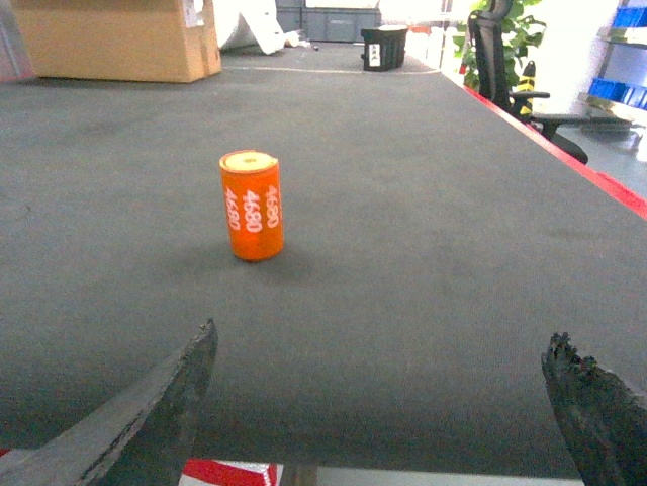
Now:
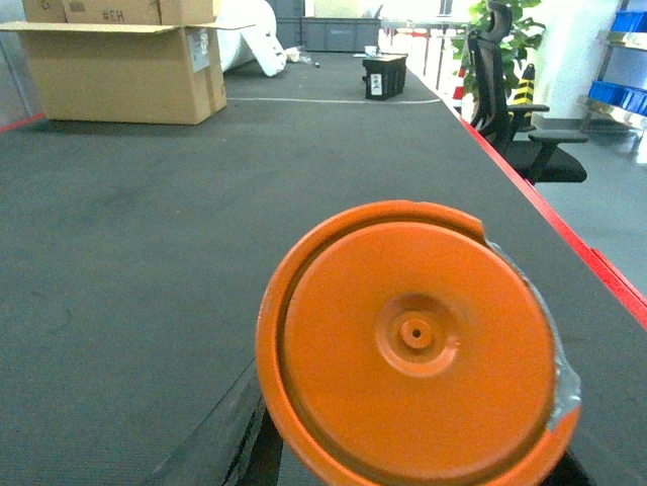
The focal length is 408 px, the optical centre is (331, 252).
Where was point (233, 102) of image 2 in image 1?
[228, 70]
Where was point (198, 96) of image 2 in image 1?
[191, 54]
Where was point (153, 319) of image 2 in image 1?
[120, 212]
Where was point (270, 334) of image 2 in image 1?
moved
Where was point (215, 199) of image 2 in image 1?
[201, 132]
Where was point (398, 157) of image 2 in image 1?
[395, 108]
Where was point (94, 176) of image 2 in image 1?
[76, 115]
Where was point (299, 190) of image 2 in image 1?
[290, 128]
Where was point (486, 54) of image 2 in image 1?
[487, 32]
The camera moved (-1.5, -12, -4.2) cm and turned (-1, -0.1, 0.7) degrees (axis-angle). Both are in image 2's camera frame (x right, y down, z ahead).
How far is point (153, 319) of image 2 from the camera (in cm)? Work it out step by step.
Match in image 1: (120, 212)
Lens distortion: small
Without the rotation = (120, 212) rotated by (1, 0.1, -0.7) degrees = (120, 207)
Shift in y = 207 - 319 = -112 px
Pixels from centre = 207 - 252 = -45 px
Depth = (focal length * move down - pixels from centre * move ahead) / shift = (408 * (-12) - (-45) * (-4.2)) / (-112) = (-4896 - 189) / (-112) = -5085 / (-112) = 45.4 cm
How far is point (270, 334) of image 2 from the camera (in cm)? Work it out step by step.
Match in image 1: it moved, so can't triangulate
Estimated depth ≈ 6.6 cm
